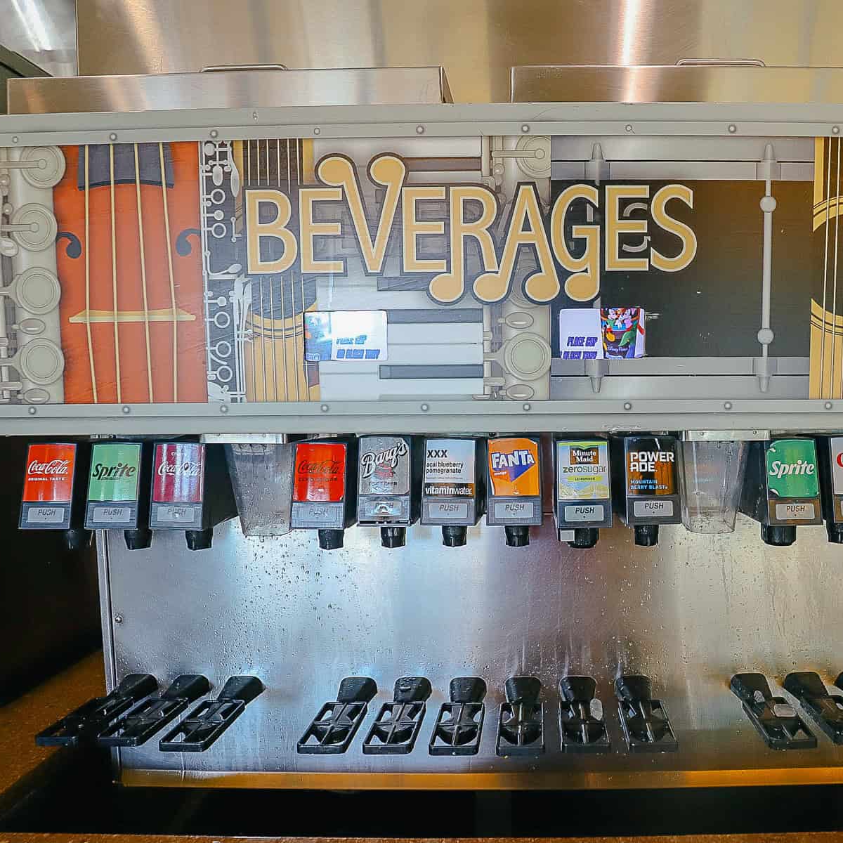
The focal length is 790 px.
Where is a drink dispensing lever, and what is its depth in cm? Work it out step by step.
Pixel: (97, 713)
Edge pixels: (41, 746), (154, 678)
Apparent span = √((154 − 41)² + (746 − 678)²) = 132 px
Physical span ≈ 17.1 cm
Distance from the camera = focal length × physical span ÷ apparent span = 790 × 17.1 ÷ 132 = 102.3 cm
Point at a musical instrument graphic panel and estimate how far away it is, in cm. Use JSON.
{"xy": [480, 265], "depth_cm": 93.8}
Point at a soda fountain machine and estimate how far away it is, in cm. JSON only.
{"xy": [483, 406], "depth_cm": 94.6}
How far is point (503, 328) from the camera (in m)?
0.94
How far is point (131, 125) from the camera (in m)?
0.94
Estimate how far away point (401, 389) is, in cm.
95.0
